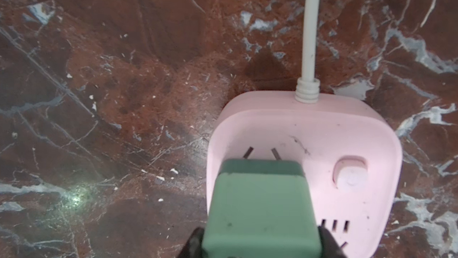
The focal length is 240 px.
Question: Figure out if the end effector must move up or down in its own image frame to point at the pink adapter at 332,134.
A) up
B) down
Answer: A

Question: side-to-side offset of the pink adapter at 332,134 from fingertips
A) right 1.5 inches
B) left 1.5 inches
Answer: A

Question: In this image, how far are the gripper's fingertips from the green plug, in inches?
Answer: 0.6 inches.

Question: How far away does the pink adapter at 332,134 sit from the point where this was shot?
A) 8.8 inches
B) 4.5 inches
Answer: B

